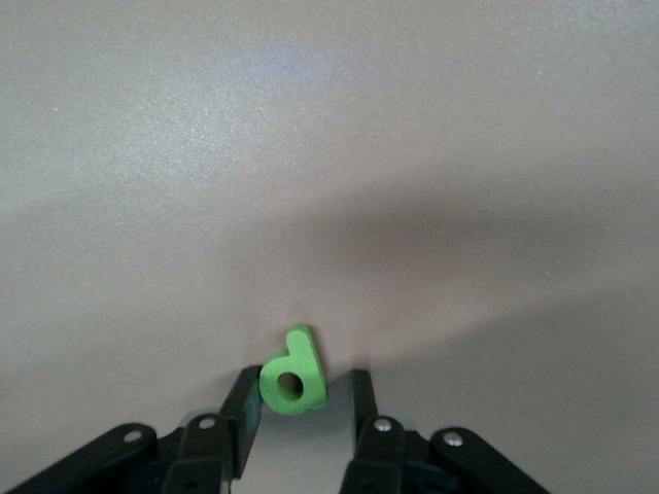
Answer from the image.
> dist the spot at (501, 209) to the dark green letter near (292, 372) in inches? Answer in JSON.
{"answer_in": 3.8}
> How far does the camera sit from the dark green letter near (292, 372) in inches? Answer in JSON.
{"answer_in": 5.8}
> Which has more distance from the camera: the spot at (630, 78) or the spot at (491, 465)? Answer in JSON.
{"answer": "spot at (630, 78)"}
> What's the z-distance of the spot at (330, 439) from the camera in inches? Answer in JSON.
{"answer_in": 6.4}
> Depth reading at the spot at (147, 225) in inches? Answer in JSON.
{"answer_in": 5.9}
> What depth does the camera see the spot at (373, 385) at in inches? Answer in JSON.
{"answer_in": 6.2}
